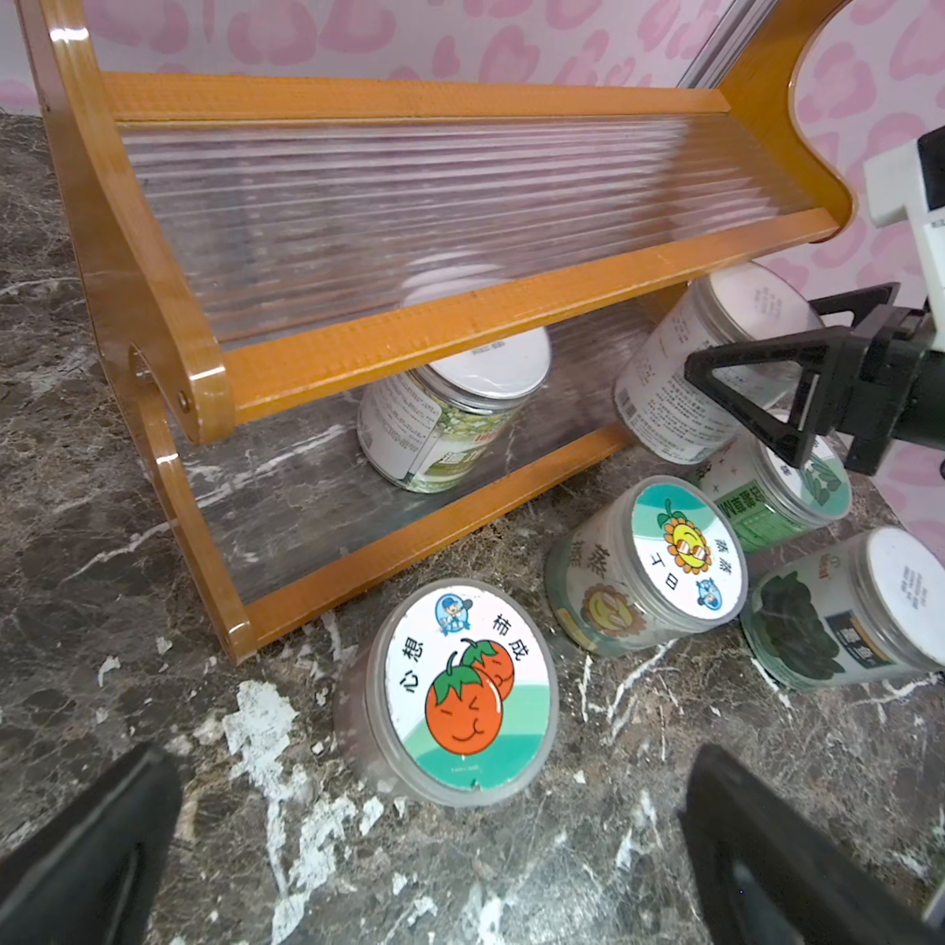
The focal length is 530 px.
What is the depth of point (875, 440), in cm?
25.4
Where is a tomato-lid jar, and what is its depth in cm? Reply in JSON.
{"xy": [452, 691], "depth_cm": 21.6}
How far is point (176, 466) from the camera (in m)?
0.26
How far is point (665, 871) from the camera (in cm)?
30.0
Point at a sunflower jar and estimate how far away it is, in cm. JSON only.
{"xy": [646, 576], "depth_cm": 28.0}
